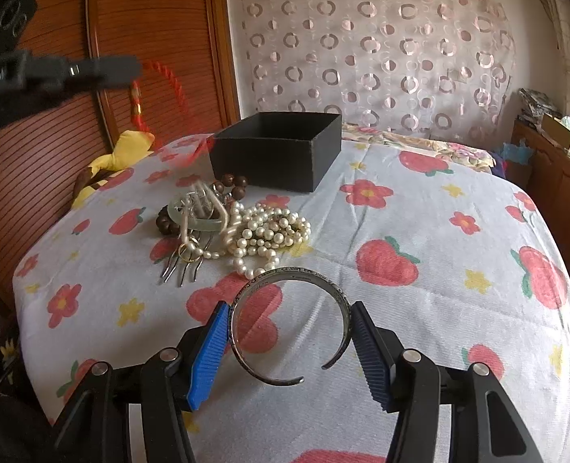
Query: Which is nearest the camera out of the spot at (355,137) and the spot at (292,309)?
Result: The spot at (292,309).
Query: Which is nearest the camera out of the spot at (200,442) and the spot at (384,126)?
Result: The spot at (200,442).
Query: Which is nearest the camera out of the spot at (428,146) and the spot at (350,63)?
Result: The spot at (428,146).
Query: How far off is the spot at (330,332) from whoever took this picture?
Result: 134 millimeters.
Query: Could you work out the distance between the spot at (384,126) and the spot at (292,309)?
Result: 2076 millimeters.
